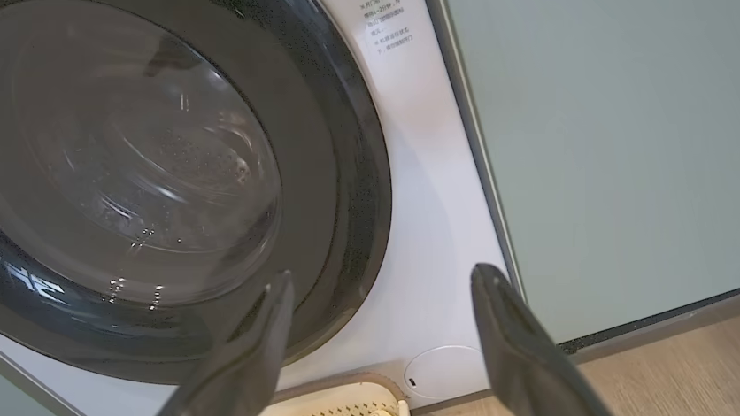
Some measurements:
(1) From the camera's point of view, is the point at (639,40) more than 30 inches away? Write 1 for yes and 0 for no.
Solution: 0
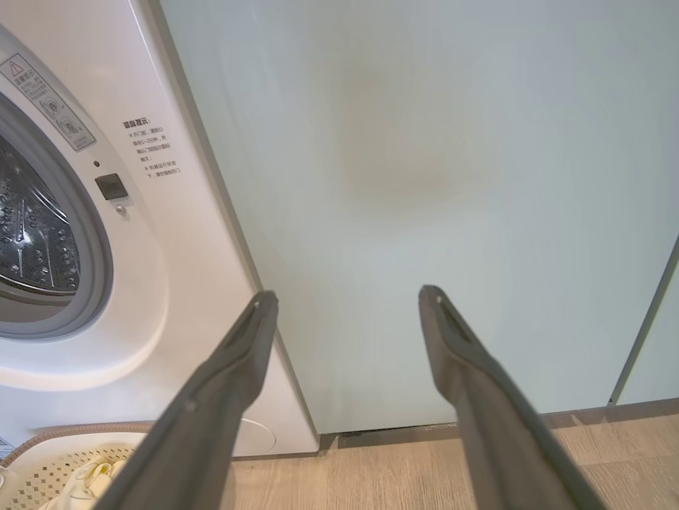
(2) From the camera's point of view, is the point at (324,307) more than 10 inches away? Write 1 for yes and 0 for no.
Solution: 1
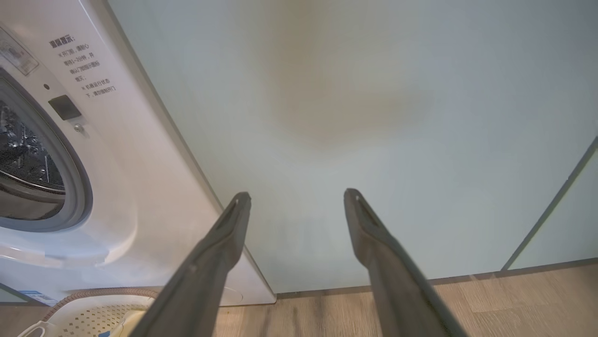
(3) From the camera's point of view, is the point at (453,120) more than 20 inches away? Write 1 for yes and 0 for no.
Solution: 0
